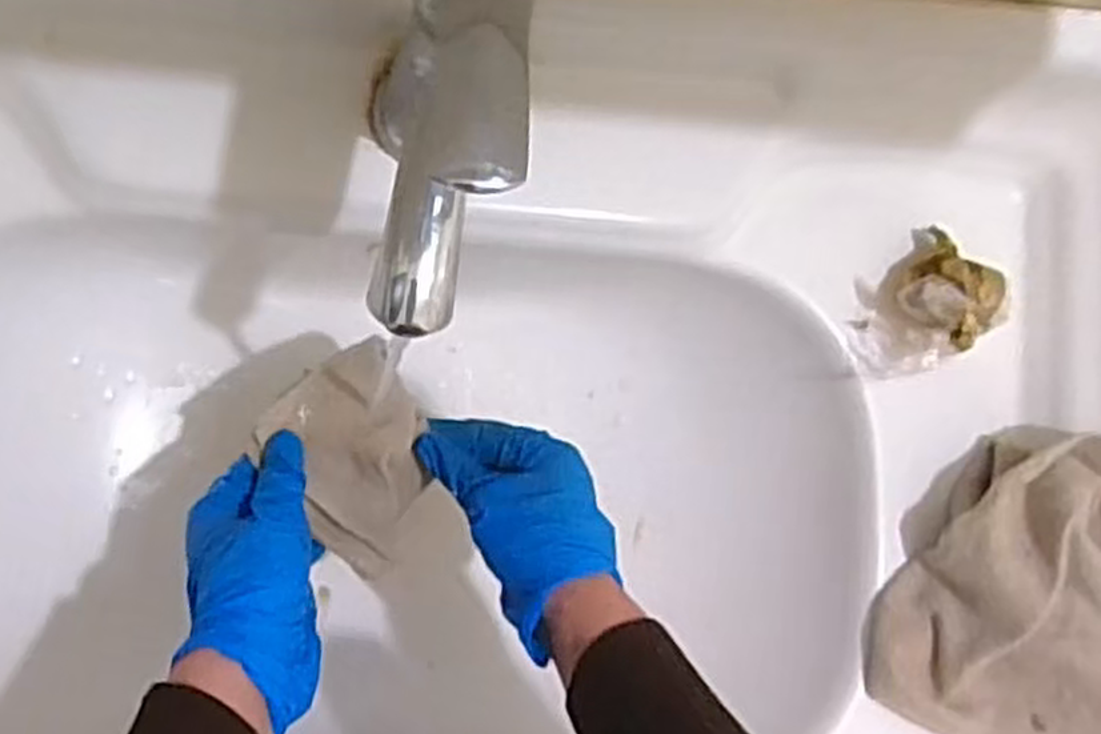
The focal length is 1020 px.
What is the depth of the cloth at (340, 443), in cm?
53.2
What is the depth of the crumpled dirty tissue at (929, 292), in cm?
54.2
